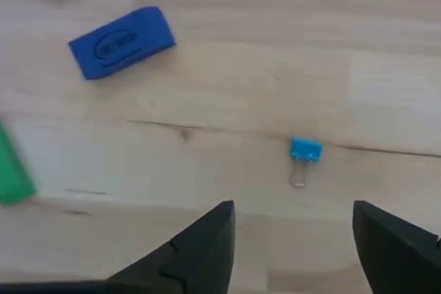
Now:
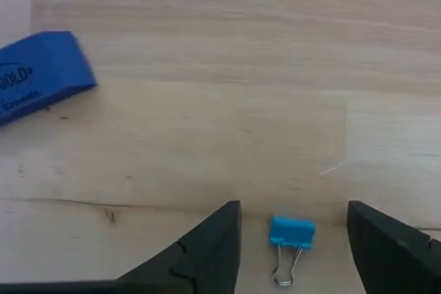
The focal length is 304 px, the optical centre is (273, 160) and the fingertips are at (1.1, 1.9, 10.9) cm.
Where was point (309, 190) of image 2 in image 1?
[320, 121]
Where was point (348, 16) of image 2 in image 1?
out of view
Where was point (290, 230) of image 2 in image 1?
[304, 147]
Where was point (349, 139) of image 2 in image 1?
[350, 86]
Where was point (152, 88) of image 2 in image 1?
[214, 46]
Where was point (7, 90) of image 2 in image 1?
[121, 47]
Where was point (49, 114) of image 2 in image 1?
[145, 63]
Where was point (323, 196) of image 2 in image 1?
[330, 126]
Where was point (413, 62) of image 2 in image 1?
[398, 28]
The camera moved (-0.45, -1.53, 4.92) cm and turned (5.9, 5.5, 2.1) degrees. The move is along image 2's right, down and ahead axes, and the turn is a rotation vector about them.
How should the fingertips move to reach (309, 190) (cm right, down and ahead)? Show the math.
Same point in image 1: (320, 121)
Lens distortion: small
Without the rotation = (320, 121) rotated by (-5.9, -5.5, -2.1) degrees = (289, 152)
Parallax in y = 152 - 190 = -38 px
Pixels from centre = 152 - 160 = -8 px
Depth = (focal length * move down - pixels from centre * move ahead) / parallax = (304 * (-1.53) - (-8) * 4.92) / (-38) = (-465.12 - (-39.36)) / (-38) = -425.76 / (-38) = 11.2 cm
Right of the camera = (x - centre x) * depth / focal length = (309 - 273) * 11.2 / 304 = 1.3 cm
Down from the camera = (y - centre y) * depth / focal length = (190 - 160) * 11.2 / 304 = 1.1 cm
From the fingertips = (right, down, depth) - fingertips = (1.3, 1.1, 11.2) - (1.1, 1.9, 10.9) = (0.2, -0.8, 0.3) cm
Between the fingers? maybe
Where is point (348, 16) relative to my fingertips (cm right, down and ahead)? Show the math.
Same point in image 1: out of view, so can't triangulate
Depth ~ 10.9 cm
Right of the camera = (x - centre x) * depth / focal length = (348 - 273) * 10.9 / 304 = 2.7 cm
Down from the camera = (y - centre y) * depth / focal length = (16 - 160) * 10.9 / 304 = -5.2 cm
From the fingertips = (right, down, depth) - fingertips = (2.7, -5.2, 10.9) - (1.1, 1.9, 10.9) = (1.6, -7.1, 0.0) cm
Between the fingers? no
